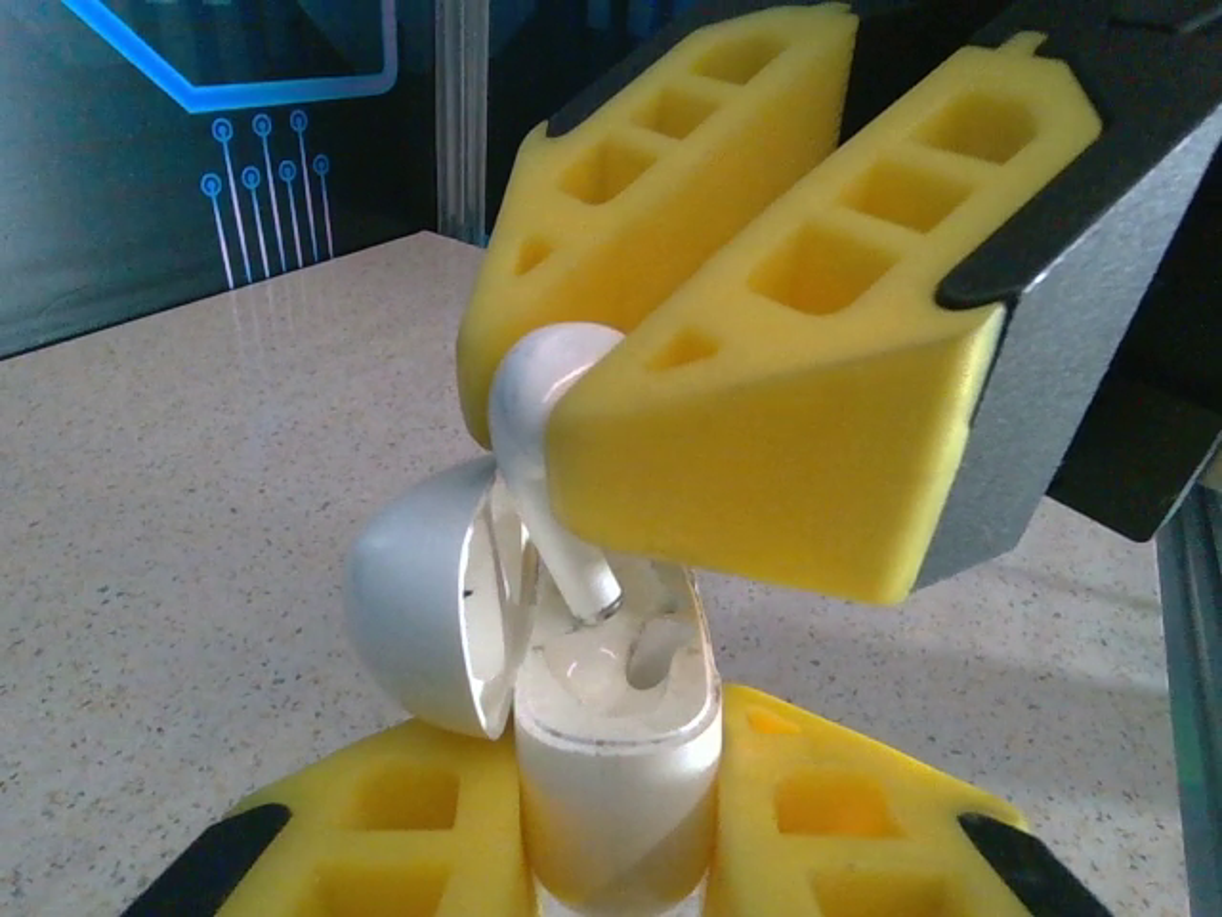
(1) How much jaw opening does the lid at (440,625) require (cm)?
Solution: The lid at (440,625): about 1.6 cm.
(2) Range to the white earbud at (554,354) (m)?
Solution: Estimated at 0.068 m.
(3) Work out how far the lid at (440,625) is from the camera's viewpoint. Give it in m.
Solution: It's about 0.062 m away.
